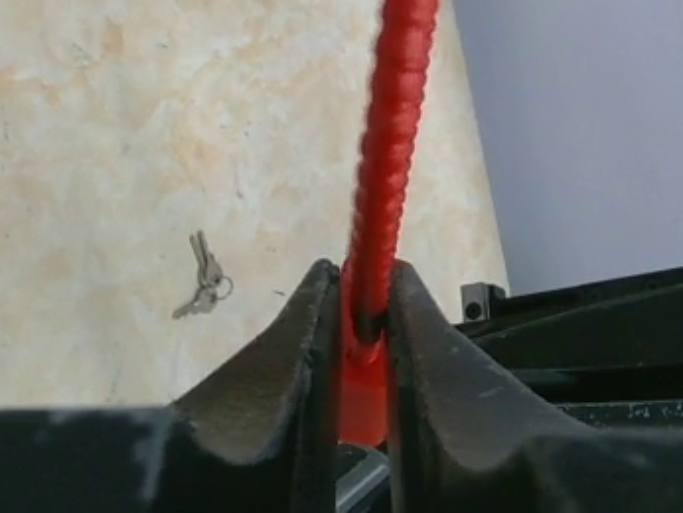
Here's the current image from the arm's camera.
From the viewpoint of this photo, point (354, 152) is 57.5 centimeters away.
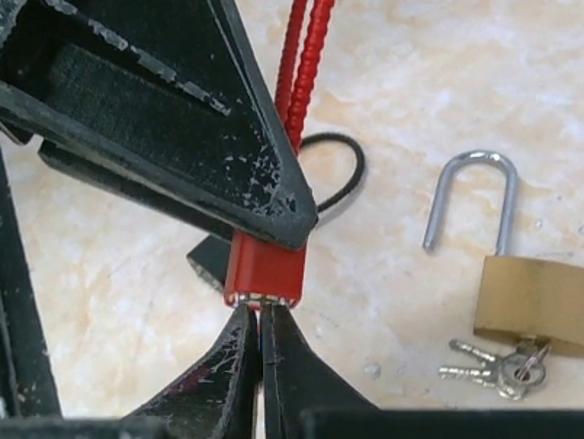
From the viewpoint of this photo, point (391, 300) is 31.8 centimeters away.
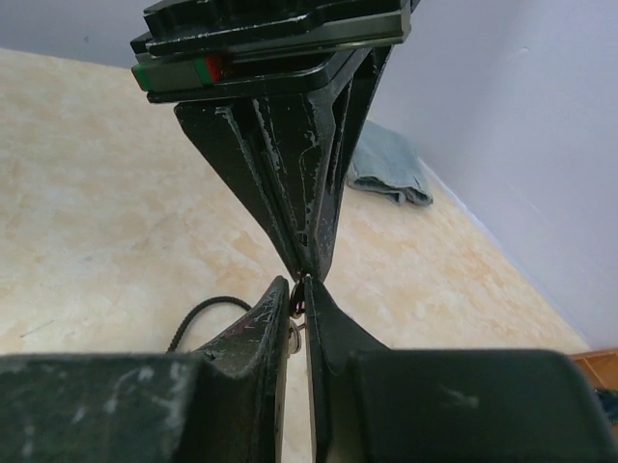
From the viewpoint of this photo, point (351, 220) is 50.1 centimeters away.
